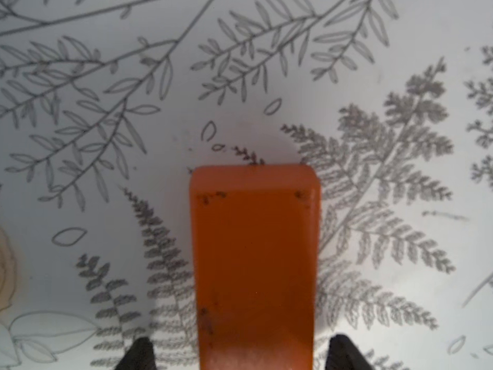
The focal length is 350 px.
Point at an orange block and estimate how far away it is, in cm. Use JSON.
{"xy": [254, 205], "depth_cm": 7.6}
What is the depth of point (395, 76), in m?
0.08
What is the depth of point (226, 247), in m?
0.08
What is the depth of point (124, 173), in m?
0.09
